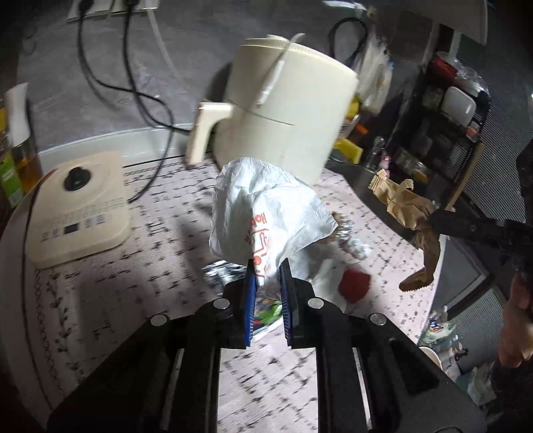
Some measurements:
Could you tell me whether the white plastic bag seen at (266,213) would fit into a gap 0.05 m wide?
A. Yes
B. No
B
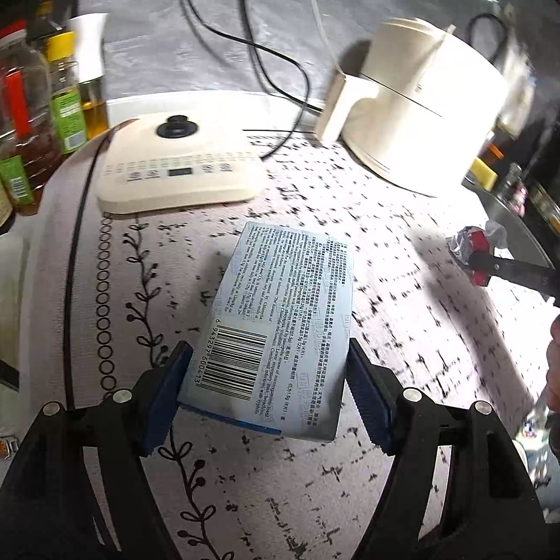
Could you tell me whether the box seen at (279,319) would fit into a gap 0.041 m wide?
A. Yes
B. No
B
